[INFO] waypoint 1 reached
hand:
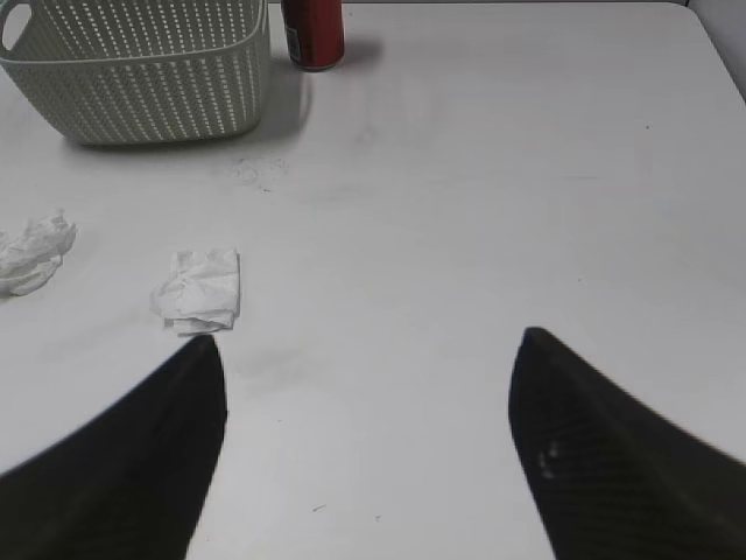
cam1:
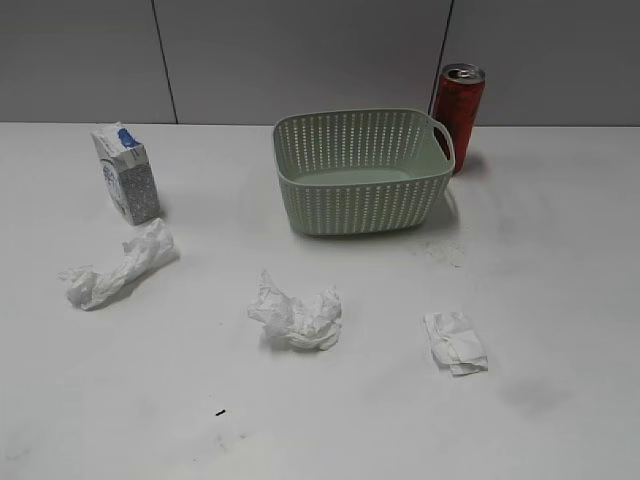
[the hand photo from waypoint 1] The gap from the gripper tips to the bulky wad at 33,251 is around 14.6 inches.
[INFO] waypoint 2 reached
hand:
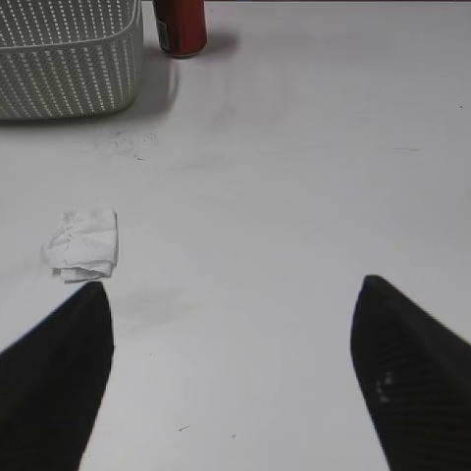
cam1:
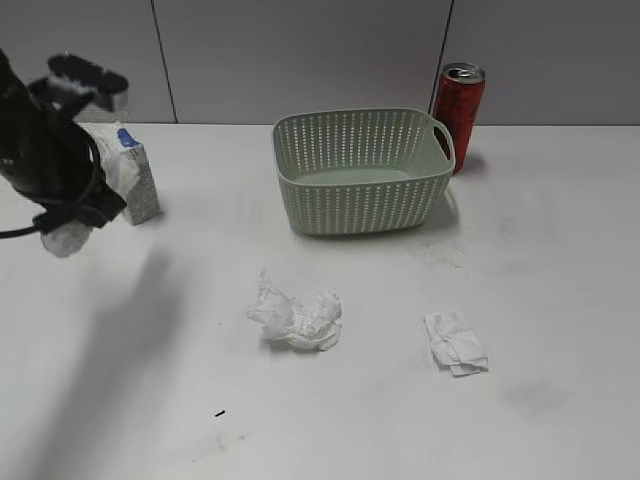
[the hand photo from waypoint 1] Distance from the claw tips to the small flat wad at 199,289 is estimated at 11.3 inches.
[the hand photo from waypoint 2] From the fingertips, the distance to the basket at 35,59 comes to 14.9 inches.
